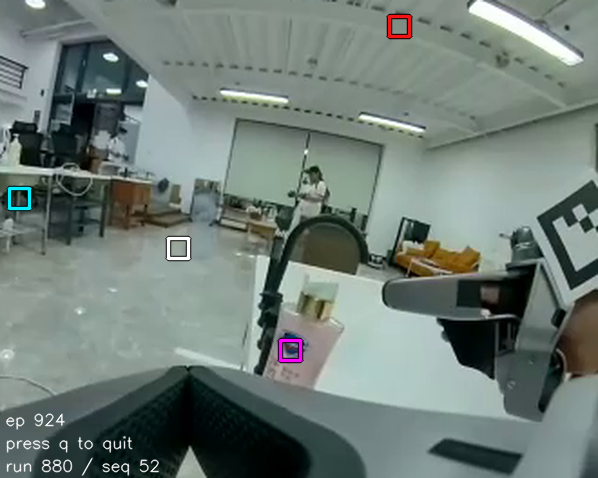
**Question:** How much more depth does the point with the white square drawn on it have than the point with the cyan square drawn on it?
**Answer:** About 5.2 feet further away.

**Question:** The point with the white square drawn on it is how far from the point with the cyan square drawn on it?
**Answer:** They're about 6.4 feet apart.

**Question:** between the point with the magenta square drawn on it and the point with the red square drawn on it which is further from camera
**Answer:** The point with the red square drawn on it sits farther back.

